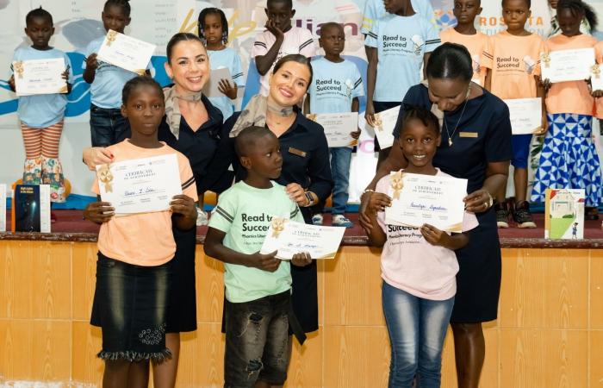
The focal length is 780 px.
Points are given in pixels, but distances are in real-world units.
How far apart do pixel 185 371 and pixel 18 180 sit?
12.5 feet

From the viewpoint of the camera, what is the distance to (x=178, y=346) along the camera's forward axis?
380 cm

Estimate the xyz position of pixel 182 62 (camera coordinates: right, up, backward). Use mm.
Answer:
(-577, 636, -3758)

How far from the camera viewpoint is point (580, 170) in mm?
5887

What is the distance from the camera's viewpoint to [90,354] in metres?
4.48

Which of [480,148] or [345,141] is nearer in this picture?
[480,148]

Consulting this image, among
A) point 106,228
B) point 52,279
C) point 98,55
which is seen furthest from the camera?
point 98,55

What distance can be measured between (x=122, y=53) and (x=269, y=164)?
2641 millimetres

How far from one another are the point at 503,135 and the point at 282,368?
4.75 ft

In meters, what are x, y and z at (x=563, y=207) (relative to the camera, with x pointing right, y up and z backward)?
(1.54, -0.08, -4.55)

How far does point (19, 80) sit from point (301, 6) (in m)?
2.67

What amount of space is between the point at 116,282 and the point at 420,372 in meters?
1.38

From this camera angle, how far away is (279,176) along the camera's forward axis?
3641 mm

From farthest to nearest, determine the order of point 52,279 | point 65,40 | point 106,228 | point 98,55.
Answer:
point 65,40, point 98,55, point 52,279, point 106,228

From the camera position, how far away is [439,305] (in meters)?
3.35

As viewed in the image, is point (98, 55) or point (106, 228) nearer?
point (106, 228)

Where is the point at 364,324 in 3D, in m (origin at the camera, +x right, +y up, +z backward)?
(0.36, -0.74, -4.43)

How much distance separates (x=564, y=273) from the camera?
4.32 metres

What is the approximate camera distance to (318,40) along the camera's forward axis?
7156 mm

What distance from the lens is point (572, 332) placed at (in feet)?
14.2

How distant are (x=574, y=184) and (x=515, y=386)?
2.11 metres

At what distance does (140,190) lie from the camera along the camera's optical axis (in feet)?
10.7

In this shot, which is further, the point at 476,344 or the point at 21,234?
the point at 21,234
